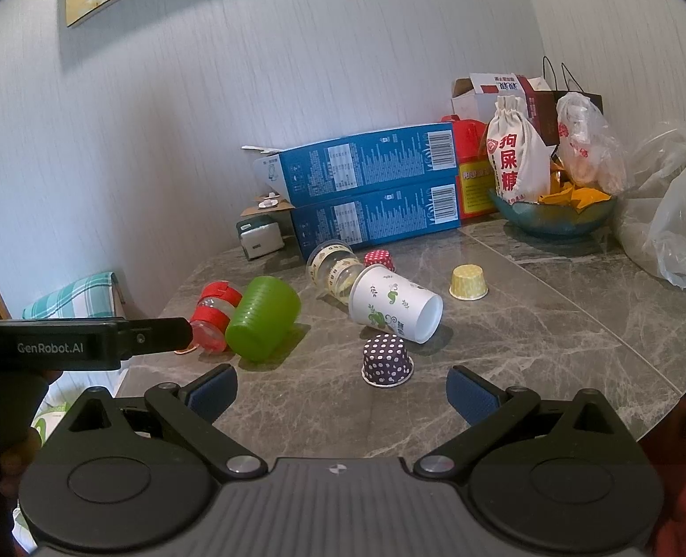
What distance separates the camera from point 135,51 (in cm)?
56.8

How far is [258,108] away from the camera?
697 mm

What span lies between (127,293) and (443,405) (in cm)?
91.0

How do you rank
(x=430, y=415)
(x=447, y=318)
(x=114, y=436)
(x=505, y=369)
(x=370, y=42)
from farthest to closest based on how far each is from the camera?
(x=370, y=42)
(x=447, y=318)
(x=505, y=369)
(x=430, y=415)
(x=114, y=436)

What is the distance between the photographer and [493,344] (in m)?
0.293

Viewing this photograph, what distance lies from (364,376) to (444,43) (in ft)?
2.786

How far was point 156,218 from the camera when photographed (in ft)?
2.479

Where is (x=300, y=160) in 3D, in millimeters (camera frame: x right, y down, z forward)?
(-70, -194, 513)

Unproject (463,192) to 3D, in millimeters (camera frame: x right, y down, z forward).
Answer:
(235, -170, 599)

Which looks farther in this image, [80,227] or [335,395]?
[80,227]

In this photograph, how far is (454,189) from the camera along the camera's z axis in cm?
56.8

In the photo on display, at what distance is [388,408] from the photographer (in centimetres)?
25.5

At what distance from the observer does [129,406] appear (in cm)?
7.4

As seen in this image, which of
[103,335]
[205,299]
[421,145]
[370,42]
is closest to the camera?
[103,335]

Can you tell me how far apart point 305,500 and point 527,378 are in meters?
0.261

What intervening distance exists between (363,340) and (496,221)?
0.410 m

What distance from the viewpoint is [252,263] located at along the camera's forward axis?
0.666 meters

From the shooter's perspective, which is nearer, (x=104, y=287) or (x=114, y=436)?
(x=114, y=436)

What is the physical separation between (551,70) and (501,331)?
0.907 meters

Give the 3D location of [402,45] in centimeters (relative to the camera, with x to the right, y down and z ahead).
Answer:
(14.9, -59.5, 67.5)

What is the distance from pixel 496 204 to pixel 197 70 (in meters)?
0.735

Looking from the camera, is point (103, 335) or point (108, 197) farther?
point (108, 197)

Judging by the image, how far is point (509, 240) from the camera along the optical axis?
0.494 m
